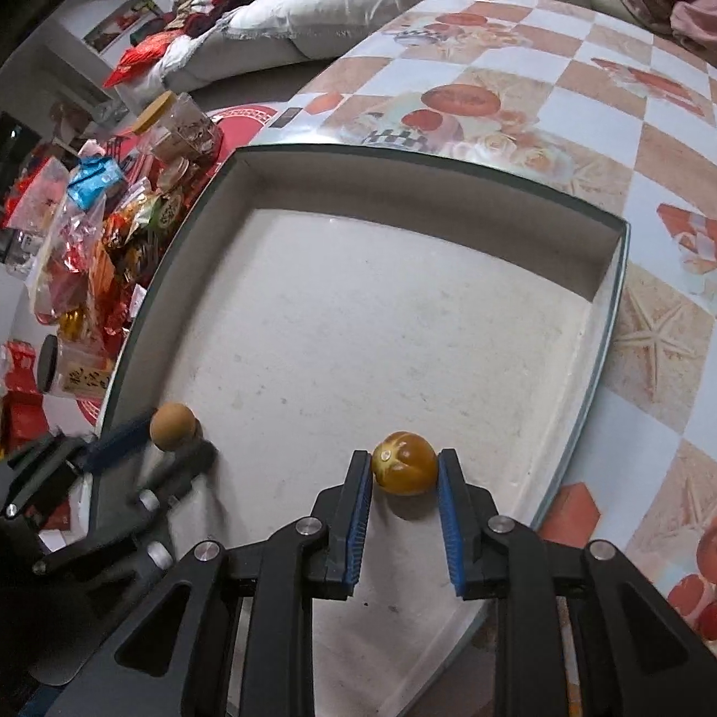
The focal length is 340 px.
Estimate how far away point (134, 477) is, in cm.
16.4
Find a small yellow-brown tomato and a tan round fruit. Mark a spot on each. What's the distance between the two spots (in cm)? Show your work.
Small yellow-brown tomato: pixel (404, 462), depth ≈ 11.2 cm
Tan round fruit: pixel (172, 426), depth ≈ 13.9 cm
Gap across the image ≈ 11.4 cm
Depth gap = 13.9 − 11.2 = 2.7 cm
Distance = √(gap across the image² + depth gap²) = √(11.4² + 2.7²) = 11.7 cm
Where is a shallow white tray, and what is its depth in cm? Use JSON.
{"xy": [422, 182], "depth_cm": 13.7}
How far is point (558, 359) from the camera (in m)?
0.13
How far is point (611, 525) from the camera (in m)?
0.11
